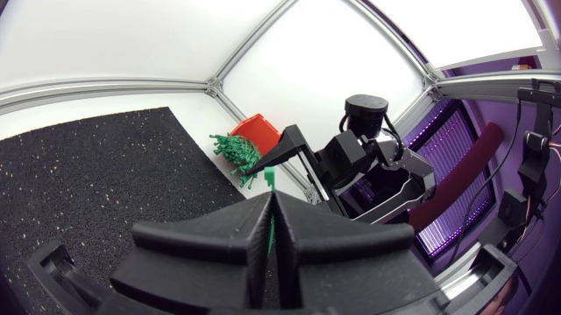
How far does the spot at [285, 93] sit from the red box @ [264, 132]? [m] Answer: 0.206m
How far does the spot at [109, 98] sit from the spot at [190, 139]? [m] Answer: 0.272m
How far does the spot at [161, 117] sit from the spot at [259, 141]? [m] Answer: 0.387m
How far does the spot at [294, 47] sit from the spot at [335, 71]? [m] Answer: 0.199m
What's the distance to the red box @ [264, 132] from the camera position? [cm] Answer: 76.7cm
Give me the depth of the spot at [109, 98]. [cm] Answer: 38.8cm
